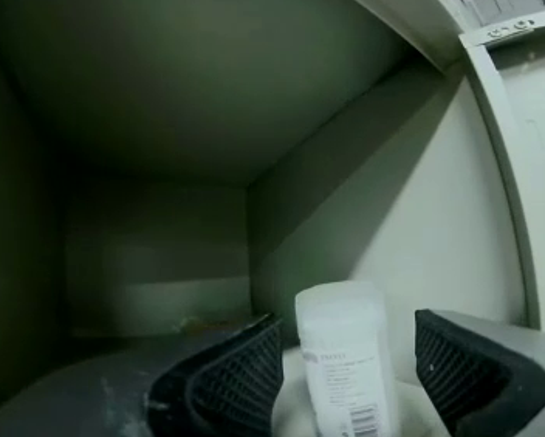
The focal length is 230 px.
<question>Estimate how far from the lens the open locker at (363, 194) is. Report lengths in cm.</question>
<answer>Roughly 17.8 centimetres from the viewpoint.</answer>
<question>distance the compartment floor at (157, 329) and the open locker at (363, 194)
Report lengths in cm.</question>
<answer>Straight line: 34.4 centimetres.</answer>
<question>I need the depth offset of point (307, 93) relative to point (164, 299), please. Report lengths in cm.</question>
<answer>Depth difference is -18.1 centimetres.</answer>
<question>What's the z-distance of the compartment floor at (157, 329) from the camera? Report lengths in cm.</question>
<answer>The camera is 33.7 centimetres from the compartment floor at (157, 329).</answer>
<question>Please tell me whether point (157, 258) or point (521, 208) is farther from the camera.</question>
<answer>Point (157, 258) is further away.</answer>
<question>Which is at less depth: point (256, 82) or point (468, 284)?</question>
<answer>Point (468, 284) is nearer the lens.</answer>
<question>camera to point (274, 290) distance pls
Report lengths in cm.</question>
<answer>Roughly 33.4 centimetres from the viewpoint.</answer>
